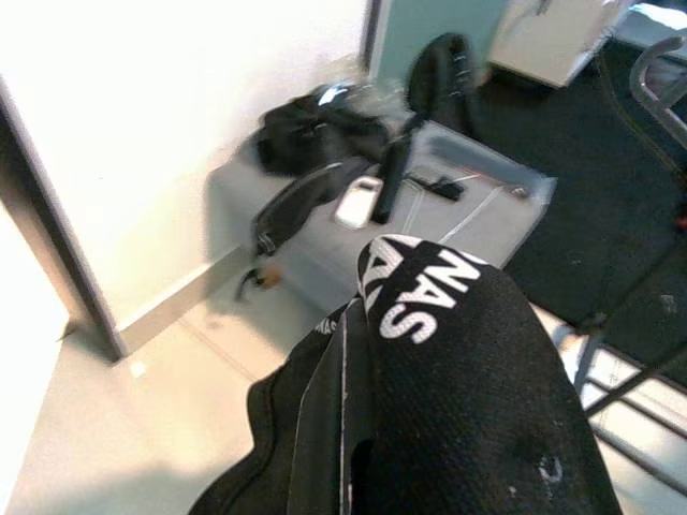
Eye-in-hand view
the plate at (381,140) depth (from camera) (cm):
not in the image
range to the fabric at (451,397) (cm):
6.7
